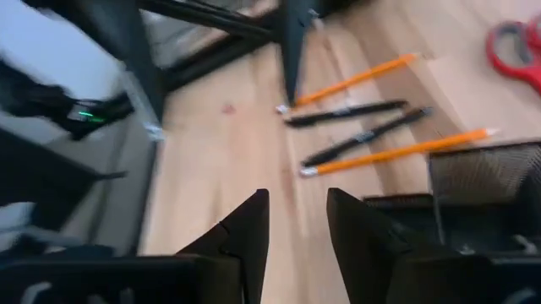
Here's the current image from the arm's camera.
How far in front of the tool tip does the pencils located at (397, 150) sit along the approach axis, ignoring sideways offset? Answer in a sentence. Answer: Ignoring sideways offset, the pencils located at (397, 150) is ahead of the fingertips along the gripper's axis by 15.8 centimetres.
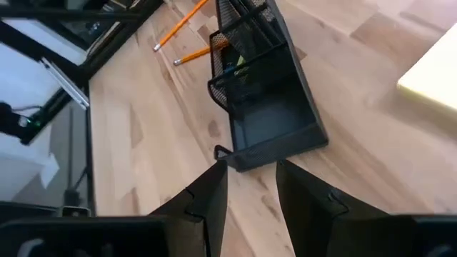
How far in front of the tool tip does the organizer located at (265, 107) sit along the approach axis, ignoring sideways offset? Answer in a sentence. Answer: Ignoring sideways offset, the organizer located at (265, 107) is ahead of the fingertips along the gripper's axis by 18.3 centimetres.
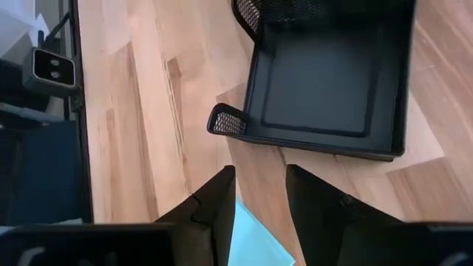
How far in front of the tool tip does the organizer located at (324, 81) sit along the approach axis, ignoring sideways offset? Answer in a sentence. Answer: Ignoring sideways offset, the organizer located at (324, 81) is ahead of the fingertips along the gripper's axis by 7.8 centimetres.
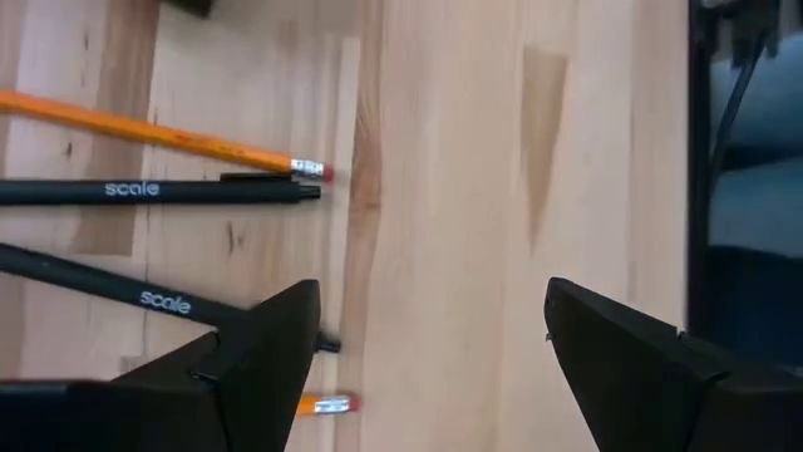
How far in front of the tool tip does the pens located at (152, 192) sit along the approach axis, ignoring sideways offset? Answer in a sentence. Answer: Ignoring sideways offset, the pens located at (152, 192) is ahead of the fingertips along the gripper's axis by 6.0 centimetres.
